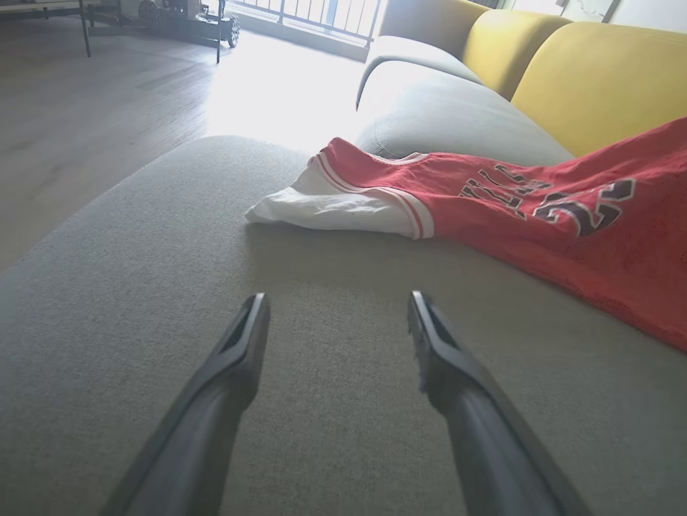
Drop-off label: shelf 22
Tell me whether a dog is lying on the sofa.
No, there is no dog.
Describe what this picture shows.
A red and white garment with dark lettering lies across a grey sofa with yellow back cushions, with two gripper fingers in the foreground and a bright window behind.
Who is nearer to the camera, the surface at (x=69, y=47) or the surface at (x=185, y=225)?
The surface at (x=185, y=225).
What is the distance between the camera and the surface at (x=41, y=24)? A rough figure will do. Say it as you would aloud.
One hundred eighty-one centimetres.
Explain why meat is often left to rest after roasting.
Resting lets the juices settle back through the meat so it stays moist when cut.
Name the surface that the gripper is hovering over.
It is over the grey seat of a sofa.
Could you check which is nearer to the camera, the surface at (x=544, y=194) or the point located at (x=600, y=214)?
The point located at (x=600, y=214).
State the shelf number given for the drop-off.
Shelf 22
